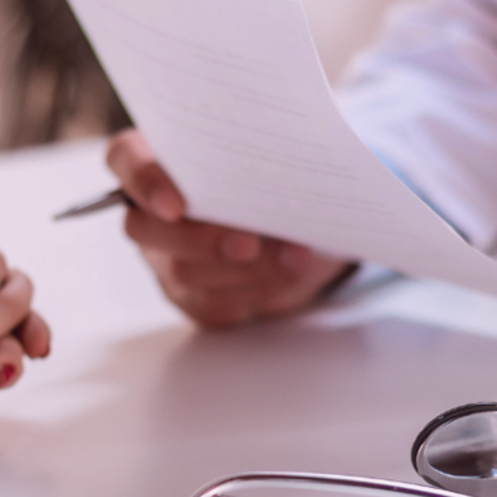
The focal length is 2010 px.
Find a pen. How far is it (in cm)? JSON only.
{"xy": [95, 204], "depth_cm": 88.3}
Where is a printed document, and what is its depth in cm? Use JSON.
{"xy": [262, 123], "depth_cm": 74.3}
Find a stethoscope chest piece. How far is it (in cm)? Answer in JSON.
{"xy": [479, 451], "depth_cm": 69.2}
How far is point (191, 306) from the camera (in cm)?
90.2
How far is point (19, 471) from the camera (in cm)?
74.1
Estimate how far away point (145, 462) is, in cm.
74.3
